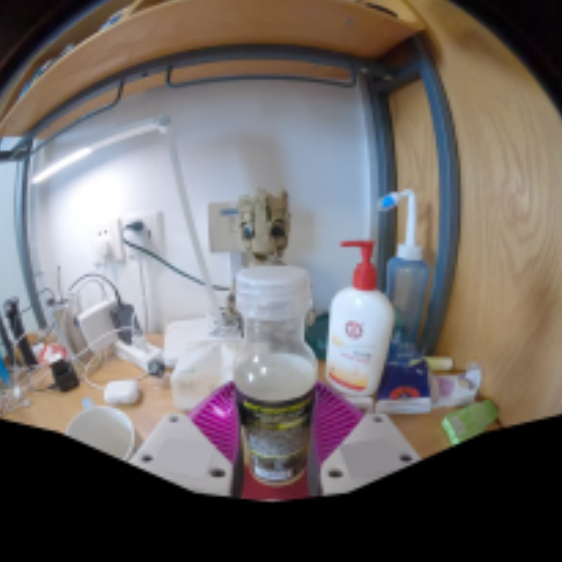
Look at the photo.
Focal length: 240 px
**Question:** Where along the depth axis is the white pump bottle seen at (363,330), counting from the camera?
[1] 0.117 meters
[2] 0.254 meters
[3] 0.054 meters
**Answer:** 2

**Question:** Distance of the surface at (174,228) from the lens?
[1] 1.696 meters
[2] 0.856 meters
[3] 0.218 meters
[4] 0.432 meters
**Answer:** 4

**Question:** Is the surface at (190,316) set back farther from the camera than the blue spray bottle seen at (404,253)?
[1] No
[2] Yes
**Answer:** 2

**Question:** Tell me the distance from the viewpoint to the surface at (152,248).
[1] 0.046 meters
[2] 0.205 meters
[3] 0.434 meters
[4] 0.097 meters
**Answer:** 3

